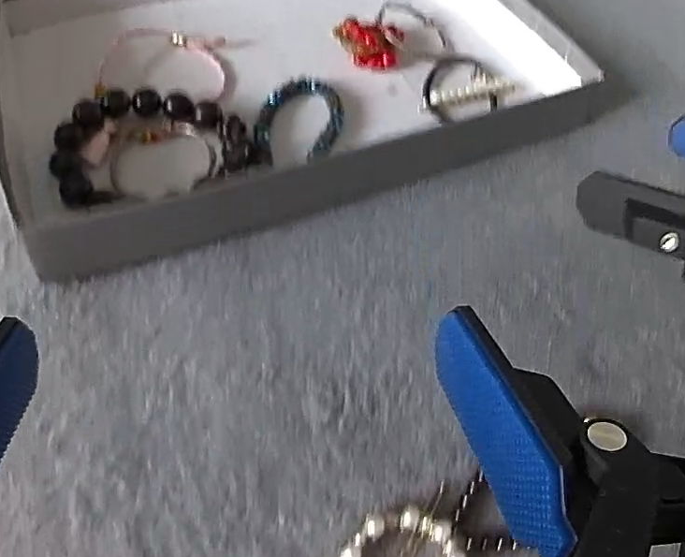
Operator: Which is farther away in this picture, the spot at (68, 507) or the spot at (525, 260)?
Robot: The spot at (525, 260)
Operator: Is it the spot at (272, 290) or the spot at (603, 429) that's farther from the camera?
Robot: The spot at (272, 290)
Operator: Can you tell how far the spot at (229, 534) is from the camera?
Robot: 16.5 centimetres
Operator: I need to know: is the spot at (132, 215) over 40 centimetres from the camera?
Robot: Nope
Operator: distance camera the spot at (466, 449)
Robot: 19.5 centimetres
